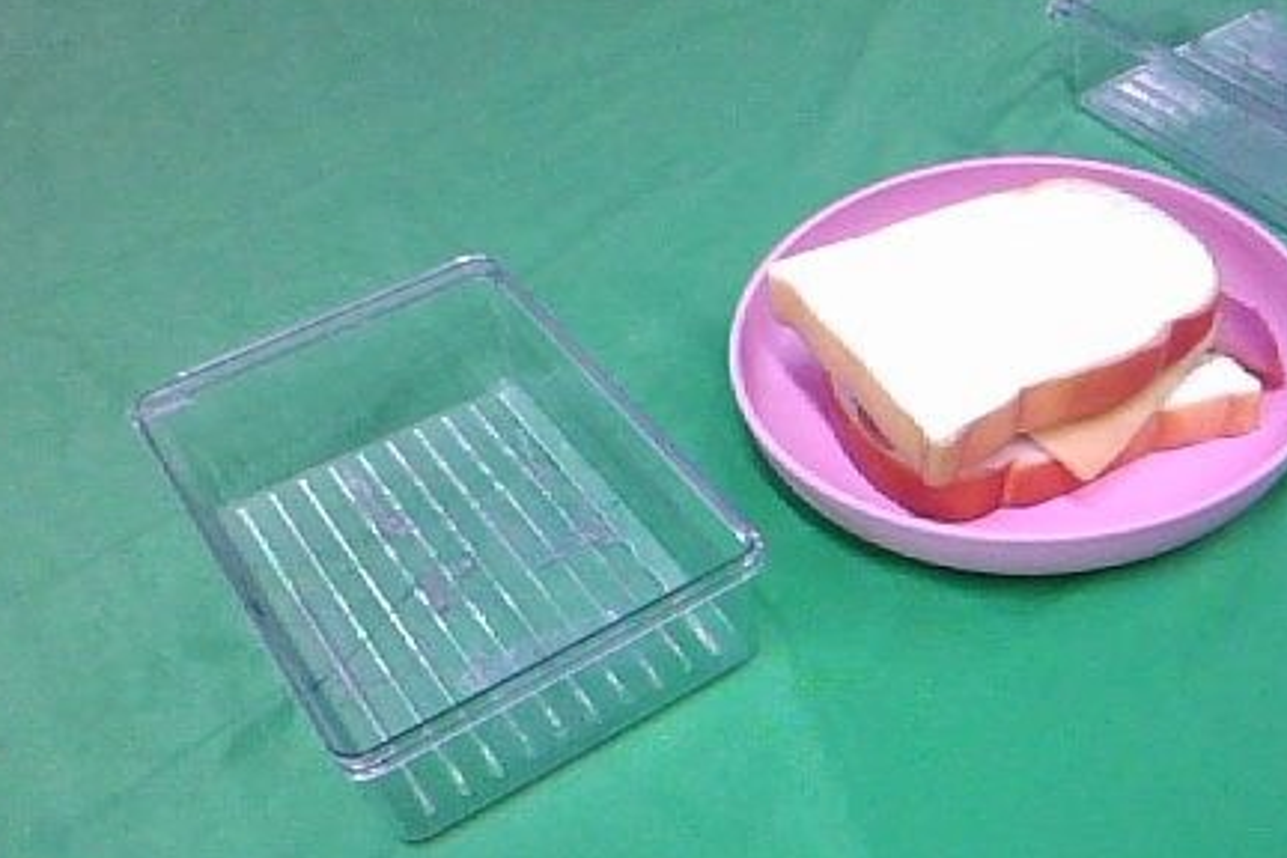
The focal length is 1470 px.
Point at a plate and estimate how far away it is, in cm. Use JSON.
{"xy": [1169, 499], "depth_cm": 49.8}
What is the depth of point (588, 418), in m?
0.509
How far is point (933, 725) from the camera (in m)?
0.446
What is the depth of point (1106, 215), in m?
0.524
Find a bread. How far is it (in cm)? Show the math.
Pixel: (1002, 314)
Opposite edges: (835, 381), (1211, 256)
Size in the image = √((1211 - 835)² + (381 - 256)²) = 396 px
Physical size ≈ 13.6 cm
Depth = focal length · physical size / size in the image = 1470 · 13.6 / 396 = 50.5 cm
